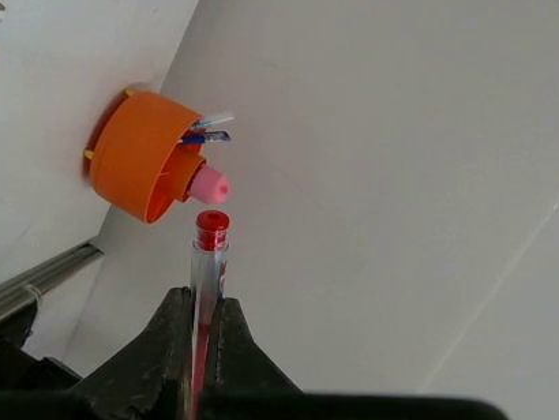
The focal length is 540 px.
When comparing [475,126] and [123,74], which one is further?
[475,126]

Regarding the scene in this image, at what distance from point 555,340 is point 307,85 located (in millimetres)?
502

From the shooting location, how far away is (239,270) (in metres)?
0.832

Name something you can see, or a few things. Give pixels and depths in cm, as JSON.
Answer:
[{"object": "thin red pen", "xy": [207, 266], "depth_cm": 12.9}]

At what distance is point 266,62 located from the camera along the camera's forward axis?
777 millimetres

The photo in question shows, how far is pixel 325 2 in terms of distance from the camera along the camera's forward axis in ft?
2.474

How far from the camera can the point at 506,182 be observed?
2.486 ft

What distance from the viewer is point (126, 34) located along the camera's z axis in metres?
0.564

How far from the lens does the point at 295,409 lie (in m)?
0.033

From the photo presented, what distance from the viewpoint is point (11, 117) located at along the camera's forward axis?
430 mm

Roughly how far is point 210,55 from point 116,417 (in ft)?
2.585

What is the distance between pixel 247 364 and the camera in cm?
8.9

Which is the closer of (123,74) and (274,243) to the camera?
(123,74)

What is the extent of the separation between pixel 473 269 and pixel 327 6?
41.9cm

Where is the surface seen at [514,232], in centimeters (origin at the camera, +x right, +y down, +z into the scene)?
(32.1, 3.2, 76.6)

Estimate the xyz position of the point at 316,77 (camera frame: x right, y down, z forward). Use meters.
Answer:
(0.051, -0.186, 0.771)

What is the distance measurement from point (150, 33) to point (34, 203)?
0.238 meters

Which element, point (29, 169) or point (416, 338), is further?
point (416, 338)
